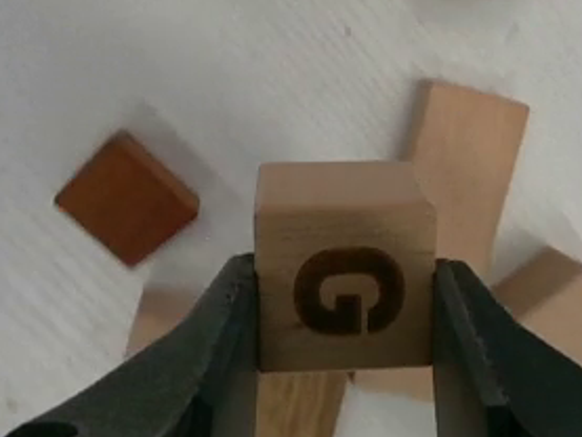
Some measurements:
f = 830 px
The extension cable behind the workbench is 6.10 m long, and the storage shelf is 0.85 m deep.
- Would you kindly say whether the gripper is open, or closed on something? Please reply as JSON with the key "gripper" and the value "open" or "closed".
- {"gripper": "closed"}
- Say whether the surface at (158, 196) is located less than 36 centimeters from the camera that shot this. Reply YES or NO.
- YES
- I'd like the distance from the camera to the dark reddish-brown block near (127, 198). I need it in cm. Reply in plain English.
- Estimated at 19.6 centimeters.
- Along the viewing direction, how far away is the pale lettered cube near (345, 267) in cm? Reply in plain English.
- Somewhere near 13.3 centimeters.
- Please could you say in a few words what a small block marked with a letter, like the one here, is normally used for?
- Playing and learning letters
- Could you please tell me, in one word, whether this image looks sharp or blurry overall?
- Blurry
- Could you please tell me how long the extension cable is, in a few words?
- 6.10 m long
